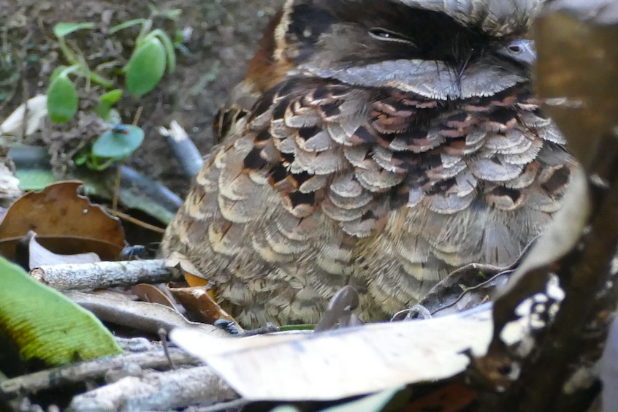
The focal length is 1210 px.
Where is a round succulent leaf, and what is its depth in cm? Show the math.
Pixel: (145, 67)
Endpoints: (134, 94), (158, 39)
Span in the image = sqrt((158 - 134)^2 + (94 - 39)^2) = 60 px
Physical span ≈ 2.5 cm
Distance from the camera = focal length * physical span / span in the image = 1210 * 2.5 / 60 = 50.4 cm
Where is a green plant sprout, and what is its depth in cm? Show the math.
Pixel: (135, 83)
Endpoints: (74, 161), (142, 19)
Span in the image = sqrt((142 - 74)^2 + (161 - 19)^2) = 157 px
Physical span ≈ 6.6 cm
Distance from the camera = focal length * physical span / span in the image = 1210 * 6.6 / 157 = 50.9 cm
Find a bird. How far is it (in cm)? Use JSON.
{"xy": [379, 136], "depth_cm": 40.8}
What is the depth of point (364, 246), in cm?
39.7
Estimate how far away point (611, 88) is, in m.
0.263
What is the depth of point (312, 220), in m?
0.403
